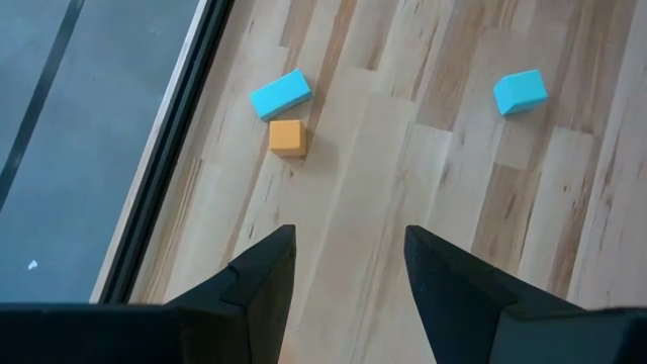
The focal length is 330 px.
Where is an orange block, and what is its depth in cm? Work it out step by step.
Position in the image: (287, 137)
Endpoints: (287, 119), (287, 157)
Size in the image = 157 - 119 = 38 px
True size ~ 3.7 cm
Depth = focal length * true size / size in the image = 330 * 3.7 / 38 = 32.1 cm
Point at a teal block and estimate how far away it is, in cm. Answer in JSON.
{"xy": [280, 95], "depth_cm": 34.2}
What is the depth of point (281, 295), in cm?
8.2
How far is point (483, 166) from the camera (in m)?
0.317
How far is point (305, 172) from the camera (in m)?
0.342
